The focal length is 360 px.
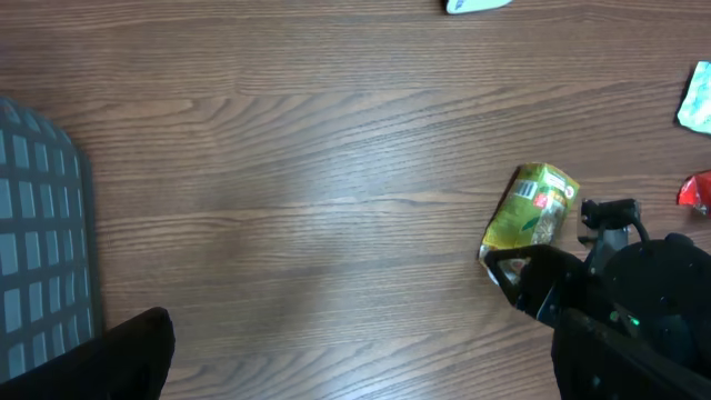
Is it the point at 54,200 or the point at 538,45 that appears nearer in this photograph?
the point at 54,200

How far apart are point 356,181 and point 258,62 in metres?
0.170

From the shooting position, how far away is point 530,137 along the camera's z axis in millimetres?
439

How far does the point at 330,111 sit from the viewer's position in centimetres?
40.7

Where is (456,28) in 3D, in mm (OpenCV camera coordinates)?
(118, -208, 431)

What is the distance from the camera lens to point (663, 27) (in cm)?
47.1

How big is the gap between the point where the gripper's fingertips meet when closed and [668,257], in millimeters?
233

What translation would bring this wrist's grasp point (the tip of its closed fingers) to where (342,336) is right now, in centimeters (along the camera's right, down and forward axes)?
(-1.5, 11.7, 30.6)

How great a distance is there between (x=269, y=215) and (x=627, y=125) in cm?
46.1

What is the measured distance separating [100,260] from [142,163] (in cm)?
10.8

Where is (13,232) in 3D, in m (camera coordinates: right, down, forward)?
(-0.224, 0.021, 0.233)

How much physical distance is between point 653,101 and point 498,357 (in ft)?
1.266

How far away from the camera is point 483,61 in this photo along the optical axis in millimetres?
434

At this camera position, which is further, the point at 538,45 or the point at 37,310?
the point at 538,45

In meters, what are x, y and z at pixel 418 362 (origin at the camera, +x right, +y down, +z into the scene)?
(0.070, 0.185, 0.412)

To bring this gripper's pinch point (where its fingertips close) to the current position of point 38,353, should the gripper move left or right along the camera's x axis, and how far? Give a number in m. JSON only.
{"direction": "left", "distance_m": 0.222}

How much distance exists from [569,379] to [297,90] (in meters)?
0.379

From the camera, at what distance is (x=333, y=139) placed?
40.6 centimetres

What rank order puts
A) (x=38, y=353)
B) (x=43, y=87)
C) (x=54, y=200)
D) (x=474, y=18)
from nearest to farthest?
(x=38, y=353), (x=54, y=200), (x=43, y=87), (x=474, y=18)

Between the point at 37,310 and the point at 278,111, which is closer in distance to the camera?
the point at 37,310

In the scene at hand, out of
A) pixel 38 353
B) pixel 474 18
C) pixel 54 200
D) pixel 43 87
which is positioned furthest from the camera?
pixel 474 18

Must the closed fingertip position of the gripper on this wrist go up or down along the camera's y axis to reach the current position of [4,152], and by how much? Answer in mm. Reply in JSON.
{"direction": "up", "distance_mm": 65}

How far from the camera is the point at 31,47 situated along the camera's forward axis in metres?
0.367

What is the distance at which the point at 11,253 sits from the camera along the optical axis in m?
0.229

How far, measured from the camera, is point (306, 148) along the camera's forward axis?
402 millimetres

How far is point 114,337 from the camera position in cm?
7.5

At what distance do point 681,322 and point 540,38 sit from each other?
36.9cm
